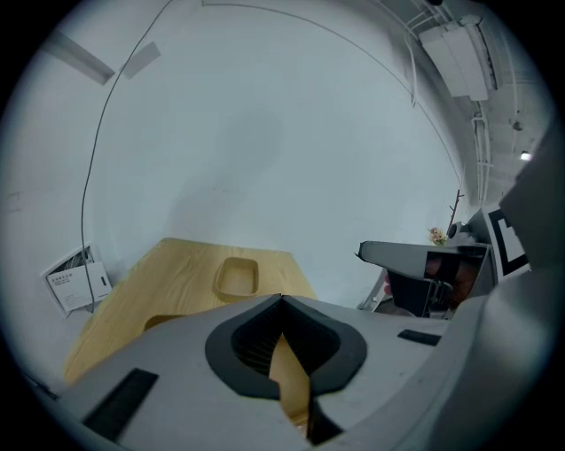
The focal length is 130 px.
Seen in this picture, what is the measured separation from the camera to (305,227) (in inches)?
25.04

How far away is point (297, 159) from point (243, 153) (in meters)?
0.221

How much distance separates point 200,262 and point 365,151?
90.6 centimetres

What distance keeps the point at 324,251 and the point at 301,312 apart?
677 mm

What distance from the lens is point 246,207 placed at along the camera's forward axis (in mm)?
541

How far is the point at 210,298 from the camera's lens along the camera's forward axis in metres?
0.300

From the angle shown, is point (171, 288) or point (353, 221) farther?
point (353, 221)

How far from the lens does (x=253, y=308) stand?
77 millimetres

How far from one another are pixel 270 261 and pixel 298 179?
368 millimetres

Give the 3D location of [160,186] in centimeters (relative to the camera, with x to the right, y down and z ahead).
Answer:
(-49.0, -15.9, 42.0)

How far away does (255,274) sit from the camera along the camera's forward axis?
416 mm

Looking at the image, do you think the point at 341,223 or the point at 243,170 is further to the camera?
the point at 341,223

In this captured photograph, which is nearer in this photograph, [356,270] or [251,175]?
[251,175]

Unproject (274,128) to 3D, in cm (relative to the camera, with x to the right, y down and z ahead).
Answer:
(-3.1, -38.9, 46.4)

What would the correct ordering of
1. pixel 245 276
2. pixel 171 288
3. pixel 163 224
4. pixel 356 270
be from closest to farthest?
pixel 171 288, pixel 245 276, pixel 163 224, pixel 356 270

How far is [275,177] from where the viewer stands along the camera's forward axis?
0.530 meters

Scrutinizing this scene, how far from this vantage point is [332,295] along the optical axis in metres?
0.871

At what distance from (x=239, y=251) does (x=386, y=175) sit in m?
0.917

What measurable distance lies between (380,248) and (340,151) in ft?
1.967

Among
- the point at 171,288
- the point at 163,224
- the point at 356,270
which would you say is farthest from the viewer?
the point at 356,270

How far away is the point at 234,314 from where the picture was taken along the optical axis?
0.066 metres

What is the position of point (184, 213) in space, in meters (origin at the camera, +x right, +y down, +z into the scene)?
(-0.402, -0.052, 0.480)

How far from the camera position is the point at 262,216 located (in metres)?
0.569
